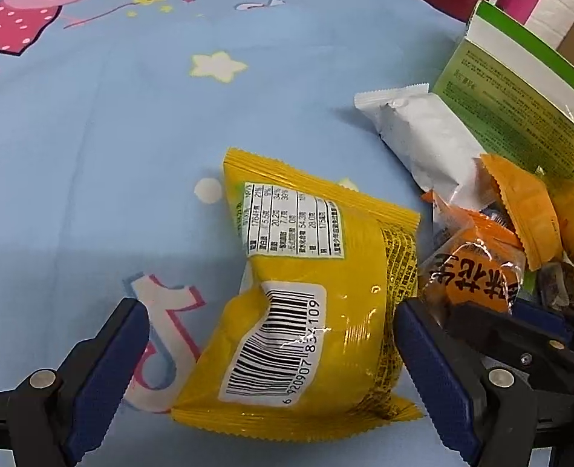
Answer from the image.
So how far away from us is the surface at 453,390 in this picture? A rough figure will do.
8 centimetres
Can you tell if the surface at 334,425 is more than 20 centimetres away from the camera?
no
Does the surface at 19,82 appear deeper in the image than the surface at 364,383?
yes
